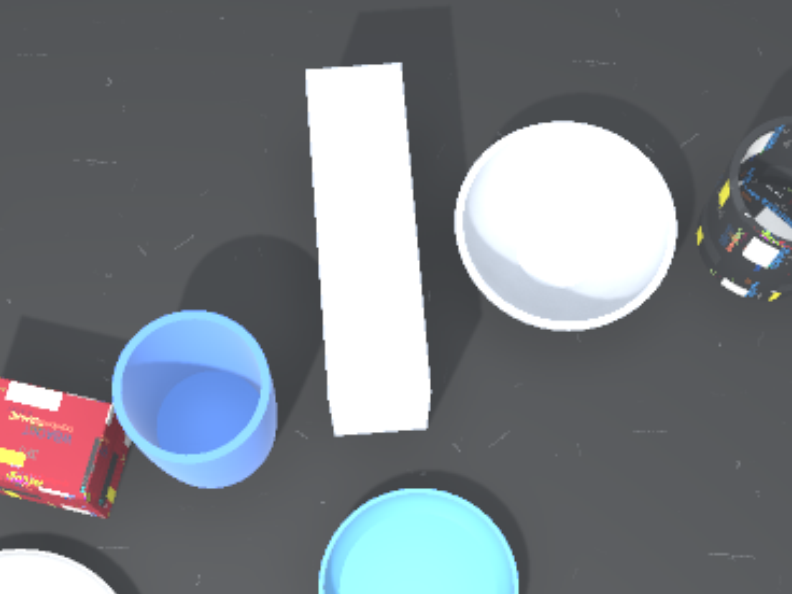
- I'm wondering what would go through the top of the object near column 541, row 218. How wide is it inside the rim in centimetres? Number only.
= 12.1
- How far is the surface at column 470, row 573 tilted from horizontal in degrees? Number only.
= 0
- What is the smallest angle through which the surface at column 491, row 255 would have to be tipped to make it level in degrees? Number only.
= 42
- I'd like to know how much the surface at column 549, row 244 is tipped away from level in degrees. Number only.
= 0
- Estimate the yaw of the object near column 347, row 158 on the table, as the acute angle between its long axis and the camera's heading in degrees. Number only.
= 6
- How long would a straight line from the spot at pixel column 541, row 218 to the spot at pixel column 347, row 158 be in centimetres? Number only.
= 14.6
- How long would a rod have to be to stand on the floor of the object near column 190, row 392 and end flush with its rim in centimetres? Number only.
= 9.3
